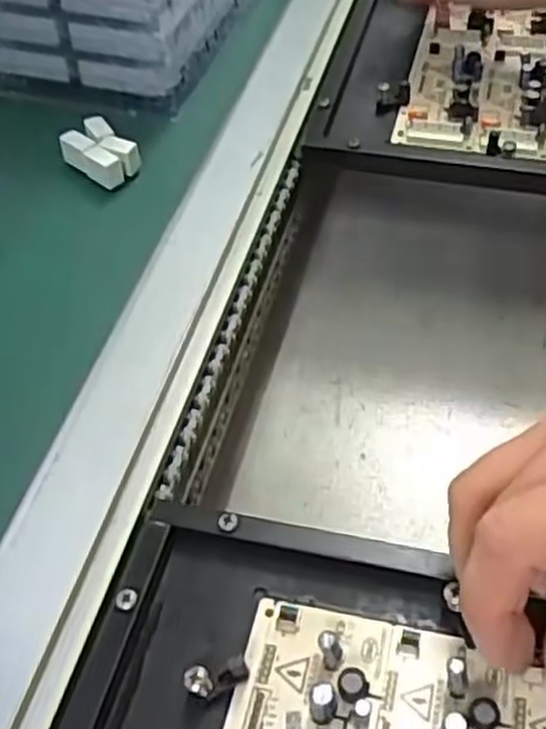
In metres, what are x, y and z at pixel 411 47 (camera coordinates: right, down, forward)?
(0.092, -0.210, 0.514)

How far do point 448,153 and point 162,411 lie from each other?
0.223m

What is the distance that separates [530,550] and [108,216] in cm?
29.9

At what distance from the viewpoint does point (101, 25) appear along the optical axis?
44.1cm

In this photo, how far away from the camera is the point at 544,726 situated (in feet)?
0.836

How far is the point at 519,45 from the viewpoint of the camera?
0.490 m

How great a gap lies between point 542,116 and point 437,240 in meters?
0.138

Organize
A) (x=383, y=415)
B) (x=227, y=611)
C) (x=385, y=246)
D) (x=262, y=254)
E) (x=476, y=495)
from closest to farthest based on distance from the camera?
(x=476, y=495)
(x=227, y=611)
(x=262, y=254)
(x=383, y=415)
(x=385, y=246)

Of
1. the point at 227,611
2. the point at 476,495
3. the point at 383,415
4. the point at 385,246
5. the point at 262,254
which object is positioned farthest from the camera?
the point at 385,246

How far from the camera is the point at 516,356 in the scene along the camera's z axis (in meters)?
0.478

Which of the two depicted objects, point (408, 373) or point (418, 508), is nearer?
point (418, 508)

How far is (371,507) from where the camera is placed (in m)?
0.427

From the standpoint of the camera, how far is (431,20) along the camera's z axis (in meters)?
0.508

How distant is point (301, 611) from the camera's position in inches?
11.20

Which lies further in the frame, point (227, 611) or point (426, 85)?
point (426, 85)

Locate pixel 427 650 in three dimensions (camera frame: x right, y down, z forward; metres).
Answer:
(0.053, 0.097, 0.273)

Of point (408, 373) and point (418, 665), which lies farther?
point (408, 373)

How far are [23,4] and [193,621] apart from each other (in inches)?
13.63

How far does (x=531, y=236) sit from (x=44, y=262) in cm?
32.3

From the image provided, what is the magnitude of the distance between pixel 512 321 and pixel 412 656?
0.904ft

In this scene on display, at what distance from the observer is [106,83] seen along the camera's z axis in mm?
469

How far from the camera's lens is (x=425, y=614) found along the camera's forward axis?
0.918ft

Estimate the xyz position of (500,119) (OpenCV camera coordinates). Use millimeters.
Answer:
(131, -141, 443)
